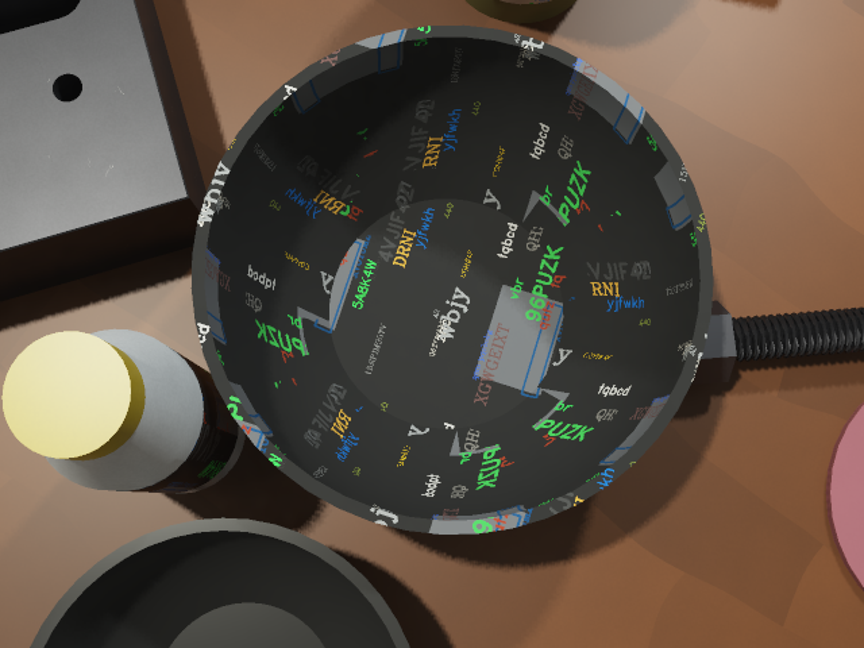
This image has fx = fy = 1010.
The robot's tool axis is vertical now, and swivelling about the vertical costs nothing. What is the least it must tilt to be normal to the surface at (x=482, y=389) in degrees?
0°
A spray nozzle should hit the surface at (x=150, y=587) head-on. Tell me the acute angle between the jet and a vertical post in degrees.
59°
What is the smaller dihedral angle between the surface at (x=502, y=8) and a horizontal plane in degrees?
90°
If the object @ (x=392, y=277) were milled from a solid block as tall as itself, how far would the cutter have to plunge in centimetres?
6.7 cm
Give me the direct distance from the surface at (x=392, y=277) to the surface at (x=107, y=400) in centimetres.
14.4 cm
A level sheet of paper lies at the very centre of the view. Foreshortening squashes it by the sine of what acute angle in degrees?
80°
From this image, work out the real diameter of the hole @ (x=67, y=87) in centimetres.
1.0 cm
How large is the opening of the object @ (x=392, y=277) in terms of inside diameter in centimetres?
14.4 cm
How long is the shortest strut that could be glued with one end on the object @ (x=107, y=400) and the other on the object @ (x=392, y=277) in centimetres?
0.4 cm
